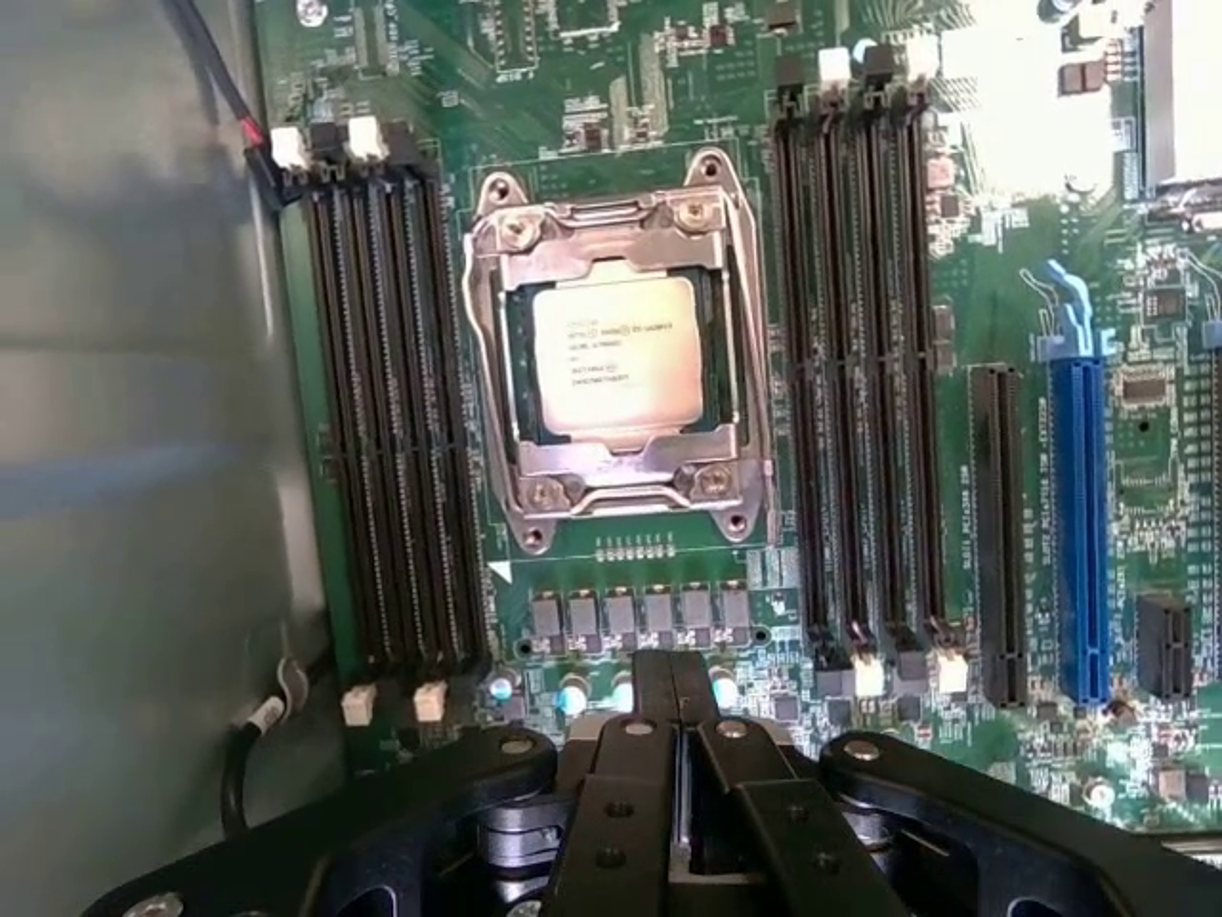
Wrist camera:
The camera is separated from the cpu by 19.5 centimeters.
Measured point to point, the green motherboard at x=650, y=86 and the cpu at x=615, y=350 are 6.9 centimeters apart.
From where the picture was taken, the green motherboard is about 19.4 centimeters away.
